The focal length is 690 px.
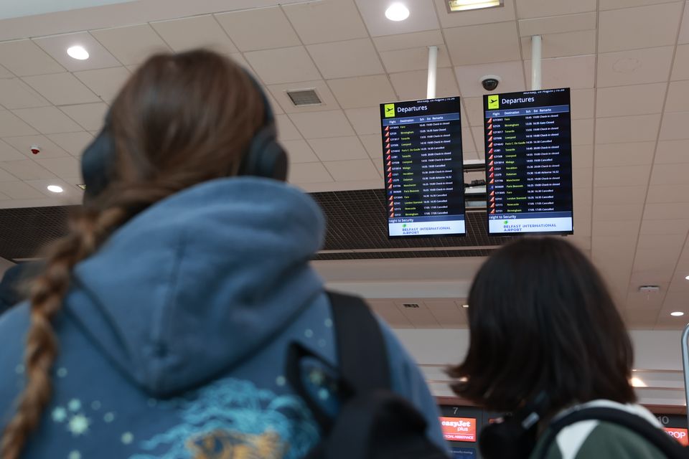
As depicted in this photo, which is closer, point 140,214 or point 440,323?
point 140,214

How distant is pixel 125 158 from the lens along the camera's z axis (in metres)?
0.74

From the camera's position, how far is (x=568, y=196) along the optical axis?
3826 millimetres

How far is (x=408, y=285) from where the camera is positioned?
392 inches

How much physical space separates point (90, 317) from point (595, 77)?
446 cm

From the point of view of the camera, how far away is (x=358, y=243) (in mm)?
8797

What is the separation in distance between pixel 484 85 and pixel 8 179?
16.2 feet

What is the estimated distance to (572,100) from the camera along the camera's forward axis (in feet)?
15.9

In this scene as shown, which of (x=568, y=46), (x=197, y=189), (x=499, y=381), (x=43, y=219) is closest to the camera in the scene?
(x=197, y=189)

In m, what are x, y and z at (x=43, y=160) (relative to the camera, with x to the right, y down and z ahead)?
(-2.78, -0.64, 6.33)

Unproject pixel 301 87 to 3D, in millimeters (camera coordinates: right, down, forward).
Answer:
(-305, -995, 4816)

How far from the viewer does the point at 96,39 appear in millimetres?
4336

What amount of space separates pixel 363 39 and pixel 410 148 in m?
0.77

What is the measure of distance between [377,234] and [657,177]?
11.2 feet

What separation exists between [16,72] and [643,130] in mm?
4570

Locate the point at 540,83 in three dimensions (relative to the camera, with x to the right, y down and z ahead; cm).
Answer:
(117, -87, 409)

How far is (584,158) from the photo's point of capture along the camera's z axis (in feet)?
18.6

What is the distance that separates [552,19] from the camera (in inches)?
157

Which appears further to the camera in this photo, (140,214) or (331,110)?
(331,110)

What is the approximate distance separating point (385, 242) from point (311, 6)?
5.01 metres

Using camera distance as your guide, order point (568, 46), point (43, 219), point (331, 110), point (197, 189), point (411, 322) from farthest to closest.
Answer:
point (411, 322) → point (43, 219) → point (331, 110) → point (568, 46) → point (197, 189)

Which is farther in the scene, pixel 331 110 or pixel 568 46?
pixel 331 110

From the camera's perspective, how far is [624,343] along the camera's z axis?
1254mm
